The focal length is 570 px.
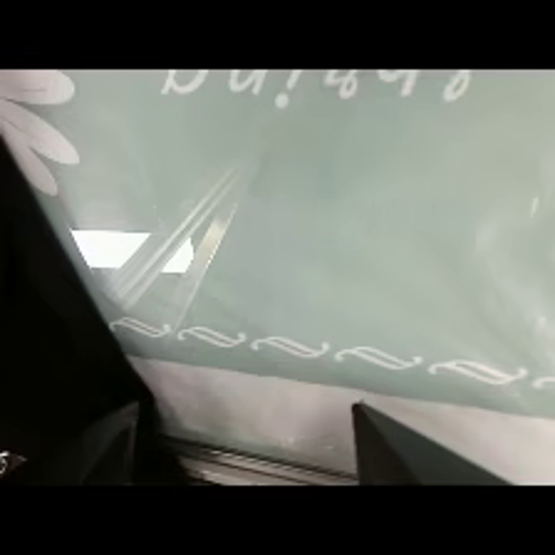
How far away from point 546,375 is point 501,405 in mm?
23

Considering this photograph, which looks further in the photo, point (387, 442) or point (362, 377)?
point (362, 377)

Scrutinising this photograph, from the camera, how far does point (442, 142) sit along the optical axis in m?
0.17

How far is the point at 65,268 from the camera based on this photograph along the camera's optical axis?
265mm

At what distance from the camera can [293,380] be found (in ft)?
0.86

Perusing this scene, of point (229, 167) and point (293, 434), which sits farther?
point (293, 434)

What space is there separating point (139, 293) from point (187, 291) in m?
0.03

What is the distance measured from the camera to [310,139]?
0.610ft

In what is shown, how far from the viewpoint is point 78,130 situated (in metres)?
0.21

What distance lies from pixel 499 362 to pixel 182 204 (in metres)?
0.14

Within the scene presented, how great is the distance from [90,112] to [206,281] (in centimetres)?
8.0

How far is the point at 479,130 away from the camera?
0.17 meters

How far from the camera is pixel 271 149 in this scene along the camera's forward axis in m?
0.19

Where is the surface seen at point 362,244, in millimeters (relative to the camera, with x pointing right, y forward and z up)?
(44, 204, 23)

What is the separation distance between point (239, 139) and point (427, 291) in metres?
0.09

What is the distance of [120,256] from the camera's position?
0.25m

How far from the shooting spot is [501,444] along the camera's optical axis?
24.6 centimetres

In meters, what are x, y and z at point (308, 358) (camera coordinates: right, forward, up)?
(0.030, 0.250, -0.022)

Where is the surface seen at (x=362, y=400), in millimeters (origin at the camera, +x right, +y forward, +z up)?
(55, 256, -41)

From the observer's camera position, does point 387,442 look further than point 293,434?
No
